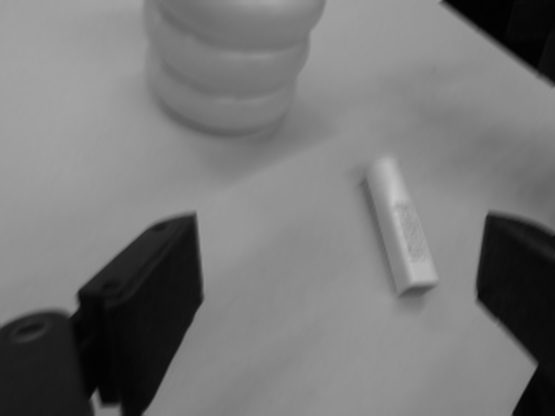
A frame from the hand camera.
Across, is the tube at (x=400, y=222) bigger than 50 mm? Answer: No
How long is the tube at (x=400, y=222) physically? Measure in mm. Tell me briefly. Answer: Around 92 mm, longest side.
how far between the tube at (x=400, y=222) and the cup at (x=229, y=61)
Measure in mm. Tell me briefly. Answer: Looks like 135 mm.
